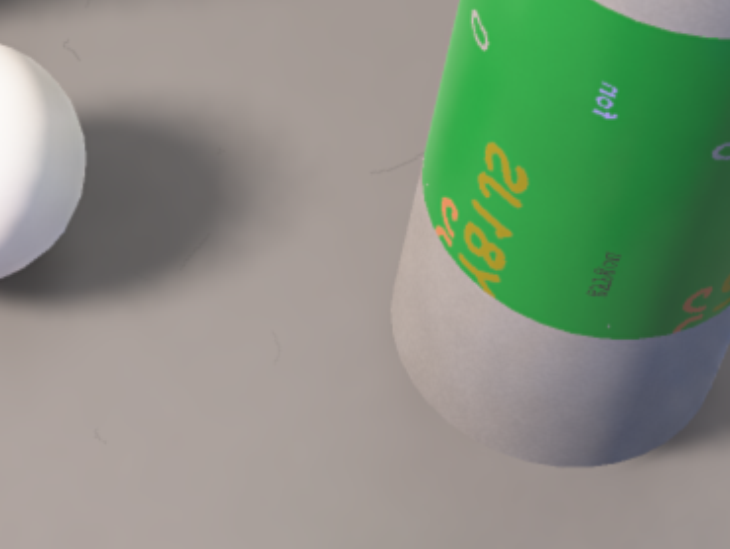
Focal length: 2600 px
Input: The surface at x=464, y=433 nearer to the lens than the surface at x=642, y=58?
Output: nope
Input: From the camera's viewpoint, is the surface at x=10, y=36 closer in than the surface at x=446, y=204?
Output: nope
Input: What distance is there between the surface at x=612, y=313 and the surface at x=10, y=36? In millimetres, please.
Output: 143
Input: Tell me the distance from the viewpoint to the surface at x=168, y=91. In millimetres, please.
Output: 494
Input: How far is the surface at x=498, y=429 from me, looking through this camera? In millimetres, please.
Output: 452
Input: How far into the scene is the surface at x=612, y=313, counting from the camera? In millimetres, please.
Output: 418
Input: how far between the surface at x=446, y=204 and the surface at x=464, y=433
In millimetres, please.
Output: 52
